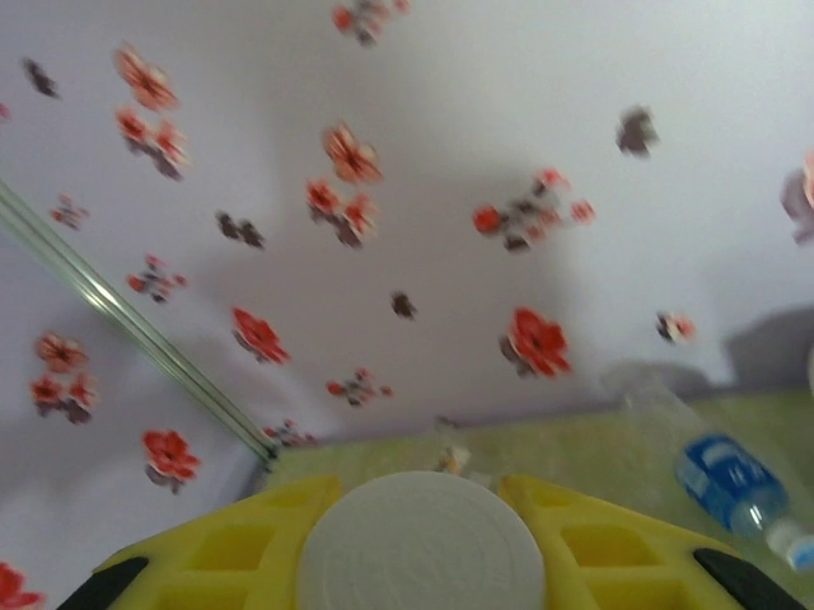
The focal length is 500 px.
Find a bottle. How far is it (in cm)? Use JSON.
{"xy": [739, 492], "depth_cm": 41.9}
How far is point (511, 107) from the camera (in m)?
0.45
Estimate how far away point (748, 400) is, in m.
0.54
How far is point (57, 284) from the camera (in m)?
0.75
